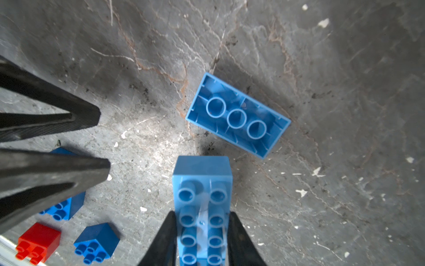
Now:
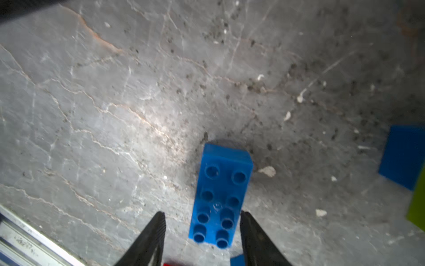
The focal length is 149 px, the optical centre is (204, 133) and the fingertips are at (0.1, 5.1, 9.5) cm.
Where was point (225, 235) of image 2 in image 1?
[60, 213]
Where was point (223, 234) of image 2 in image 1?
[58, 212]
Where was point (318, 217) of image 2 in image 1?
[142, 212]
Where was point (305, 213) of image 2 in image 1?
[133, 207]
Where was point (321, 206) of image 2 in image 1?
[142, 205]
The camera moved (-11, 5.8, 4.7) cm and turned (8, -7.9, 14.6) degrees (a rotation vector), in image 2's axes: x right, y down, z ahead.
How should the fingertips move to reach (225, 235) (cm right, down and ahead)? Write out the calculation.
Same point in image 1: (60, 213)
Lens distortion: small
With the camera's turn undone = (60, 213) rotated by (-8, 7.9, -14.6) degrees = (109, 263)
Disparity in x = 109 - 225 = -116 px
Pixels from centre = 109 - 204 = -95 px
Depth = (focal length * move right - pixels from centre * move ahead) / disparity = (149 * (-11) - (-95) * 4.7) / (-116) = (-1639 - (-446.5)) / (-116) = -1192.5 / (-116) = 10.3 cm
Right of the camera ≈ 1.4 cm
Down from the camera ≈ 6.6 cm
Offset = (right, down, depth) - fingertips = (1.4, 6.6, 10.3) - (0.1, 5.1, 9.5) = (1.3, 1.5, 0.8) cm
Is that point where the fingertips would close? maybe
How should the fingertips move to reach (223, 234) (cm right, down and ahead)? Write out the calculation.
Same point in image 1: (58, 212)
Lens distortion: small
With the camera's turn undone = (58, 212) rotated by (-8, 7.9, -14.6) degrees = (107, 263)
Disparity in x = 107 - 223 = -116 px
Pixels from centre = 107 - 204 = -97 px
Depth = (focal length * move right - pixels from centre * move ahead) / disparity = (149 * (-11) - (-97) * 4.7) / (-116) = (-1639 - (-455.9)) / (-116) = -1183.1 / (-116) = 10.2 cm
Right of the camera ≈ 1.3 cm
Down from the camera ≈ 6.5 cm
Offset = (right, down, depth) - fingertips = (1.3, 6.5, 10.2) - (0.1, 5.1, 9.5) = (1.2, 1.4, 0.7) cm
Is that point where the fingertips would close? maybe
